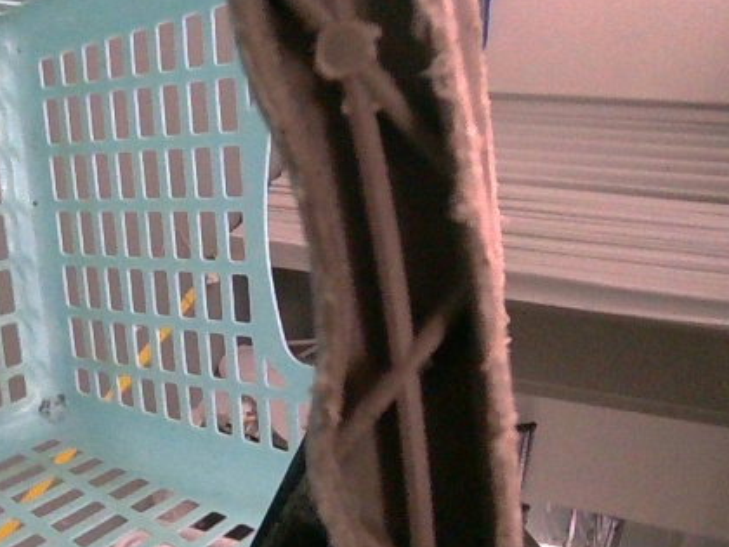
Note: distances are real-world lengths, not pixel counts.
(1) How far does point (21, 228) sit from point (193, 148)?
Solution: roughly 4.3 inches
(2) Point (21, 228) is how far from the camera?
Solution: roughly 12.8 inches
(3) So how far is point (35, 297) from point (188, 502)?
Solution: roughly 5.1 inches
(4) distance from camera to point (193, 148)?
Solution: roughly 11.2 inches
(5) Estimate the camera's range to point (35, 297).
Solution: roughly 13.2 inches
(6) Point (261, 436) is how far from the camera?
Solution: roughly 11.3 inches
(7) From this vantage point, how far off is point (7, 30)?
Solution: roughly 11.7 inches
(8) For this image, determine the depth of point (188, 502).
Solution: roughly 11.7 inches
